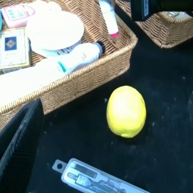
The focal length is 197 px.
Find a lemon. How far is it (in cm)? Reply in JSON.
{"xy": [126, 111], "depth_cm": 27.9}
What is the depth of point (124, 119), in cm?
27.8
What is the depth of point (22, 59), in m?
0.350
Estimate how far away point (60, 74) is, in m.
0.308
